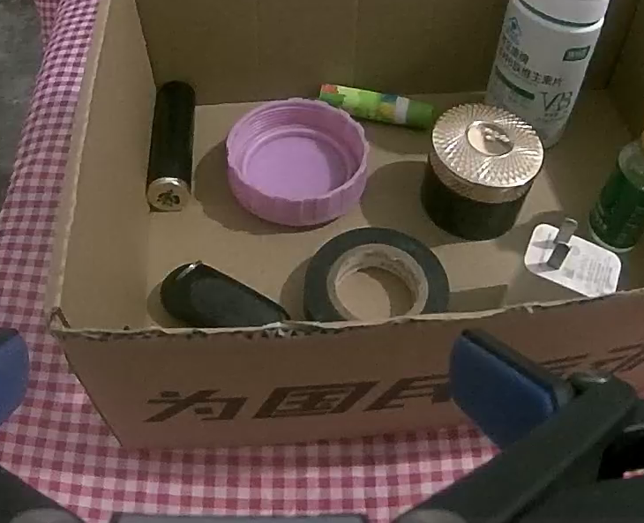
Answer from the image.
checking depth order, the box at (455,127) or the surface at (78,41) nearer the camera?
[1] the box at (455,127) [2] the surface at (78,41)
1
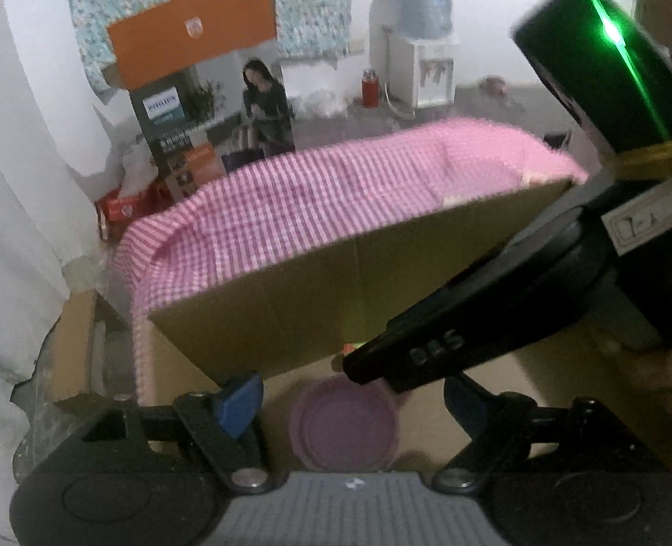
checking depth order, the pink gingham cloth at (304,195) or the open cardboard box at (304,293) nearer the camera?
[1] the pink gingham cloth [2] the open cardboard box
2
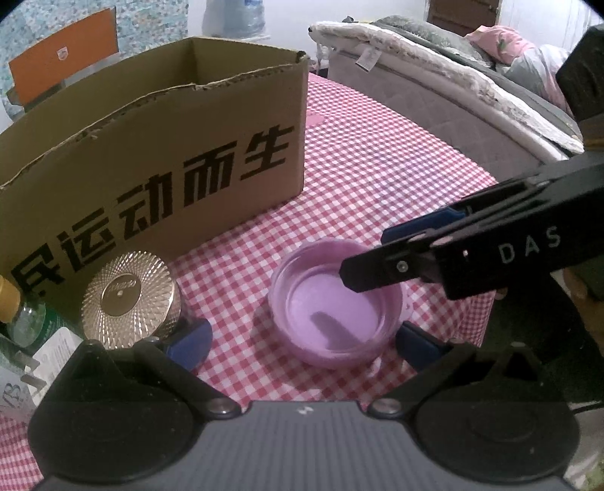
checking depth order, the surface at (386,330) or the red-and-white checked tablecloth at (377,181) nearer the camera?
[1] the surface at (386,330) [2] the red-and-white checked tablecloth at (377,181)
1
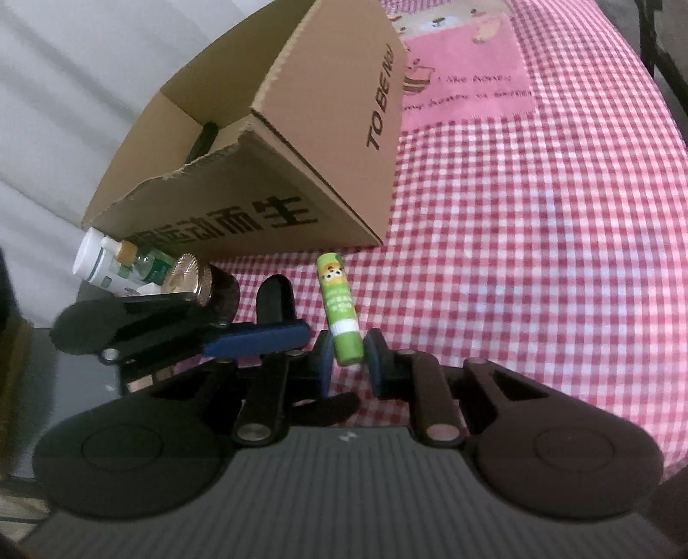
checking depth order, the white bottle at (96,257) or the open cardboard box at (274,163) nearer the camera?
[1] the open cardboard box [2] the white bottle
1
